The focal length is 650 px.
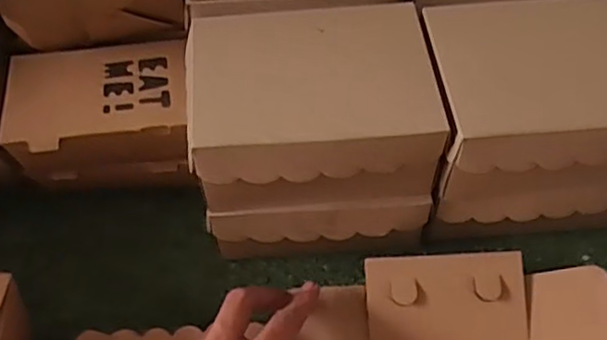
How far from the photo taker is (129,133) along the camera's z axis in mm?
489

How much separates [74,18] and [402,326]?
33.9 cm

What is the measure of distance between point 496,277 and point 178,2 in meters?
0.32

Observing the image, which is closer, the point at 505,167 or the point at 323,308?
the point at 505,167

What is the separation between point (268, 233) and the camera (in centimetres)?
49.0

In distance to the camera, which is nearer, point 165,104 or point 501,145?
point 501,145

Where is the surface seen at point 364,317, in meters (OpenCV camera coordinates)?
(0.046, 0.112, 0.492)

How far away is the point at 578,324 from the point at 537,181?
0.386 ft

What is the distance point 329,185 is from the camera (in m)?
0.46

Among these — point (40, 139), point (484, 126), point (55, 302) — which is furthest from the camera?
point (55, 302)

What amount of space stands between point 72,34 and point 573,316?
438 millimetres

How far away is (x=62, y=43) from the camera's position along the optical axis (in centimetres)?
51.5

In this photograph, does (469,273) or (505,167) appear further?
(469,273)

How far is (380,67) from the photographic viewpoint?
45.2 cm

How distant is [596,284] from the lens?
488 mm

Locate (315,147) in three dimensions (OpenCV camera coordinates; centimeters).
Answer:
(0.8, -1.4, 41.2)

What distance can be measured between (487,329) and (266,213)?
0.603ft

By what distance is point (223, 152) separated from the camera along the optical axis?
41.0 centimetres

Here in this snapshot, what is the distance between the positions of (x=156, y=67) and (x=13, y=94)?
11.0 centimetres

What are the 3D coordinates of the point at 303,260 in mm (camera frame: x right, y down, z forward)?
(0, 74, 537)

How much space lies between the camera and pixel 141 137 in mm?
492

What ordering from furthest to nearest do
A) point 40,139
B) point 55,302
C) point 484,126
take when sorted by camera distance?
point 55,302 > point 40,139 > point 484,126

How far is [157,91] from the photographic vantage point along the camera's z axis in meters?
0.51
